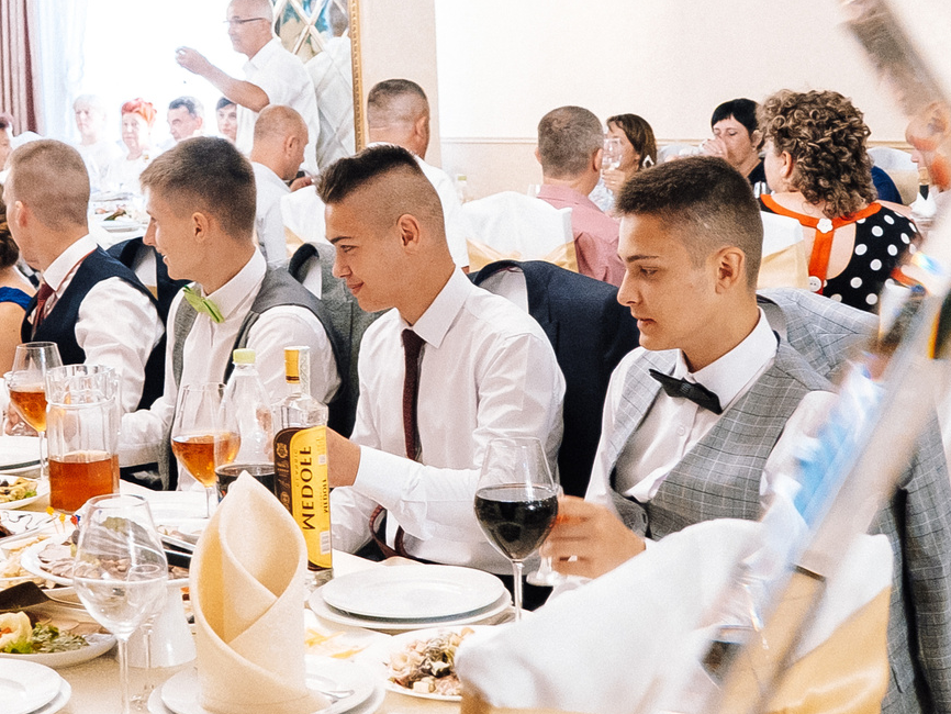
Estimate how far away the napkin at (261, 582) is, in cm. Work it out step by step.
Endpoints: (242, 478), (257, 713)
Physical size: about 23.8 cm
Apparent size = sqrt((257 - 242)^2 + (713 - 478)^2) = 235 px
Focal length: about 1870 px
Distance from the camera = focal length * physical size / apparent size = 1870 * 23.8 / 235 = 189.4 cm
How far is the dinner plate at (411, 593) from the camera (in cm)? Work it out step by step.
Endpoints: (315, 594), (508, 593)
Physical size: about 22.5 cm
Apparent size = sqrt((508 - 315)^2 + (594 - 593)^2) = 193 px
Distance from the camera = focal length * physical size / apparent size = 1870 * 22.5 / 193 = 218.0 cm
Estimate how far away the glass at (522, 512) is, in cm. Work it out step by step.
Endpoints: (526, 435), (514, 609)
Physical size: about 19.8 cm
Apparent size = sqrt((526 - 514)^2 + (609 - 435)^2) = 174 px
Distance from the camera = focal length * physical size / apparent size = 1870 * 19.8 / 174 = 212.8 cm
